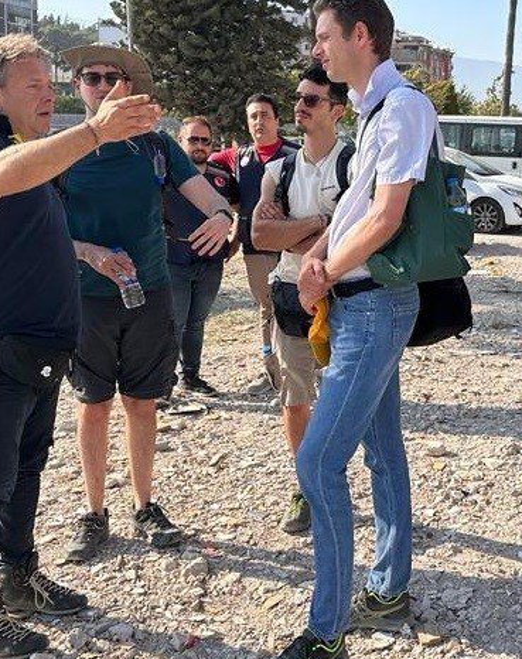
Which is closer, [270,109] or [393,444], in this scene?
[393,444]

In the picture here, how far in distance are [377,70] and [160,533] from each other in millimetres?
2139

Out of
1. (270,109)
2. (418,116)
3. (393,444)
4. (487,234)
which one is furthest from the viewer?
(487,234)

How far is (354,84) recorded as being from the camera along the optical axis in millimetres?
2751

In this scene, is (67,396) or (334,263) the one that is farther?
(67,396)

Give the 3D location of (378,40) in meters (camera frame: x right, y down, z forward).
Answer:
(0.34, -0.84, 2.69)

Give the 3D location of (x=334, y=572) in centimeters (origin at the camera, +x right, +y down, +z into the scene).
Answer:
(22, 73, 290)

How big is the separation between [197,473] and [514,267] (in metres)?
7.95

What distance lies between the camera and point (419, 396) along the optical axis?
609 centimetres

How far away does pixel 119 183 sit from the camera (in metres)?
3.72

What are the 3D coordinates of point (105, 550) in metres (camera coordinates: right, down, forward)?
(-0.64, 0.91, 3.93)

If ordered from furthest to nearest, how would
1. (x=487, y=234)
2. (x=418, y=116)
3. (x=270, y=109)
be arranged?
(x=487, y=234), (x=270, y=109), (x=418, y=116)

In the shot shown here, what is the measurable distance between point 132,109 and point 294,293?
4.07ft

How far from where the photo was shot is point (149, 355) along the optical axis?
3.80 m

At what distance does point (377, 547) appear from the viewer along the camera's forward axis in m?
3.33

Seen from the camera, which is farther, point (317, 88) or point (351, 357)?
point (317, 88)

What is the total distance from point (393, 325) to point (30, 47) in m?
1.41

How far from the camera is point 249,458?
197 inches

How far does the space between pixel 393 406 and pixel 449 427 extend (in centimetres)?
238

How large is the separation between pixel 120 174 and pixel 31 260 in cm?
92

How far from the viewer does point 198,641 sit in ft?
10.7

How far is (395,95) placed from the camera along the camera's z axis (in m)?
2.62

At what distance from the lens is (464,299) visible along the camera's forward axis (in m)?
3.03
